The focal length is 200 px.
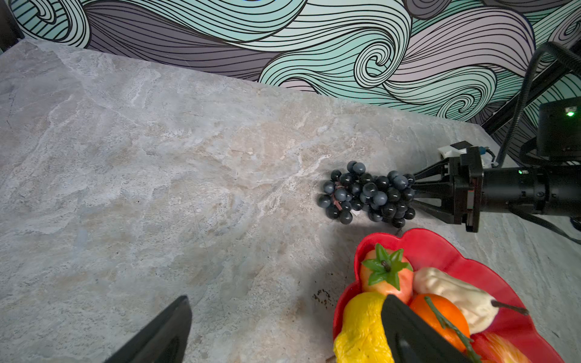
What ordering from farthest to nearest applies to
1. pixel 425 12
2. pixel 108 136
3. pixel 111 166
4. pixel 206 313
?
pixel 425 12
pixel 108 136
pixel 111 166
pixel 206 313

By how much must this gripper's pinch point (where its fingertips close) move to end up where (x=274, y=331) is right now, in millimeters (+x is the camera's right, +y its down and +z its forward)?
(-12, 89, 112)

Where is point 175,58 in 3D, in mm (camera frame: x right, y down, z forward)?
(-235, -252, 432)

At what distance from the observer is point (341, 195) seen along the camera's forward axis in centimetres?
30.3

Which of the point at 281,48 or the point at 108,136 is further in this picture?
the point at 281,48

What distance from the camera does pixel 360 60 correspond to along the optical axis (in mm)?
491

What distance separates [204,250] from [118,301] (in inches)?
3.31

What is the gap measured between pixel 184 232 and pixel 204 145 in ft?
0.46

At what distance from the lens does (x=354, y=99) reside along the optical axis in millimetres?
561

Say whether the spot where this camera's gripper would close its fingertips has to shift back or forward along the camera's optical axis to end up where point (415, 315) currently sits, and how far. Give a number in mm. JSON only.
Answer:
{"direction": "back", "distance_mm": 18}

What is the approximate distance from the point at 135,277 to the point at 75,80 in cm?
33.8

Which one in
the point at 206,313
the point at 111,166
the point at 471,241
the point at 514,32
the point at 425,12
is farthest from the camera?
the point at 514,32

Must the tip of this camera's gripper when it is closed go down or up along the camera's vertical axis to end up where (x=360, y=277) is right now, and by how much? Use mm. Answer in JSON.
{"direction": "down", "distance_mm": 38}

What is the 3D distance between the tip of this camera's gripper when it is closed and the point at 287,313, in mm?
147

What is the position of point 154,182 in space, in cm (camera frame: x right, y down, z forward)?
(-17.4, -0.3, 26.8)

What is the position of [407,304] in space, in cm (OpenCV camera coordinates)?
(11.2, 10.3, 18.9)

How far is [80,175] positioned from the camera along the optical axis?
25.0 cm

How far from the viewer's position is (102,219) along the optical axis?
0.23 metres

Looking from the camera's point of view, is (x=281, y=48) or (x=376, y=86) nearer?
(x=281, y=48)

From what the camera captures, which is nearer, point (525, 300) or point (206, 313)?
point (206, 313)

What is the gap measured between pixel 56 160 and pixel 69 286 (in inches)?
6.21

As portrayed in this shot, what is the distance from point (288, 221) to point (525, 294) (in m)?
0.38

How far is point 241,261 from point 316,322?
4.08 inches

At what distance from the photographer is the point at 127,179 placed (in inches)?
10.31

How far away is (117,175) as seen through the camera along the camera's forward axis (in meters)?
0.26

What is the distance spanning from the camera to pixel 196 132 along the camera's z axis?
337 mm

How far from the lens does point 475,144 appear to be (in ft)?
1.84
